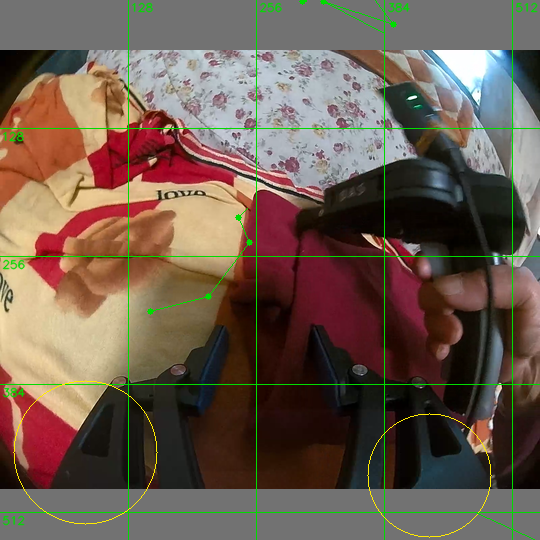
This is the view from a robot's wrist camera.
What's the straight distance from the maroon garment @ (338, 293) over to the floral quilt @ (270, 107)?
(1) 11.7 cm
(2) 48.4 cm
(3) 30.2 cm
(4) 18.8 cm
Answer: 3
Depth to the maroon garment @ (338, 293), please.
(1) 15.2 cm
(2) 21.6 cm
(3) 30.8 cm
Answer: 1
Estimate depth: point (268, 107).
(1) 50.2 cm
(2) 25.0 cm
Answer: 2
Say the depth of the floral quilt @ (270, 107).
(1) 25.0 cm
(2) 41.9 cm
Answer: 1
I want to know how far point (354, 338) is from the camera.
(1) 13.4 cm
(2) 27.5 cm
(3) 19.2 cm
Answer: 1
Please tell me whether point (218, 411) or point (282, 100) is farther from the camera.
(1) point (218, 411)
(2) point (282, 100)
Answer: 2
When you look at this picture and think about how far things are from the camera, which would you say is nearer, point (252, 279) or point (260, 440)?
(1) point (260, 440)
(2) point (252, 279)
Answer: 1
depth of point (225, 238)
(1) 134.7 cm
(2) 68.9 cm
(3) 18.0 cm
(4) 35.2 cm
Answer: 3
